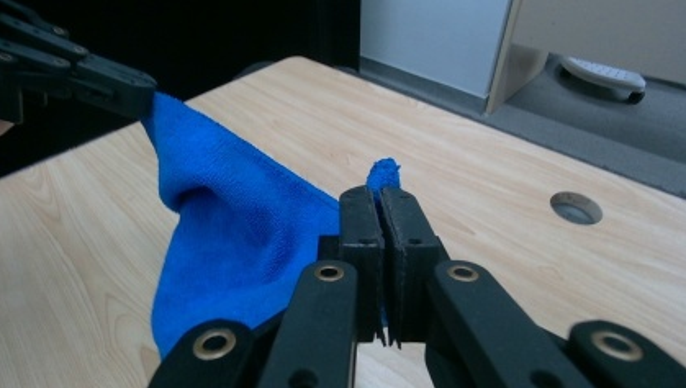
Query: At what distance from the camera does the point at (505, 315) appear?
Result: roughly 0.06 m
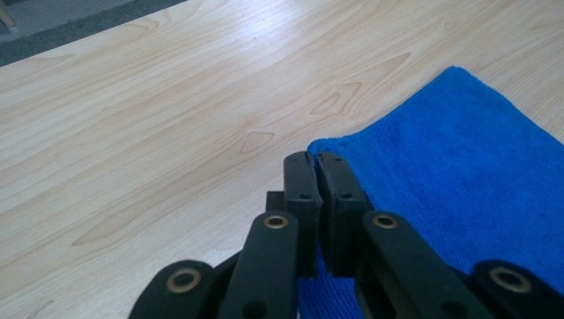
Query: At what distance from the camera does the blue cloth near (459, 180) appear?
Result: roughly 0.23 m
